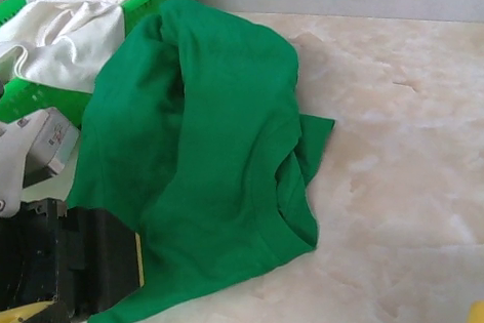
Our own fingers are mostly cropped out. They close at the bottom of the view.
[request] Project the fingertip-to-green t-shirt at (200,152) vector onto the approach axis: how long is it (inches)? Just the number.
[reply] 8.5
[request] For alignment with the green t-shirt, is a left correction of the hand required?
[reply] yep
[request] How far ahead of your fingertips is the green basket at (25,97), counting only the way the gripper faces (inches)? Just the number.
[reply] 12.3
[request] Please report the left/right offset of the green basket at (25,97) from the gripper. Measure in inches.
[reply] left by 9.2
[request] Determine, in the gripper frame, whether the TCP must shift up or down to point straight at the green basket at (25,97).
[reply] down
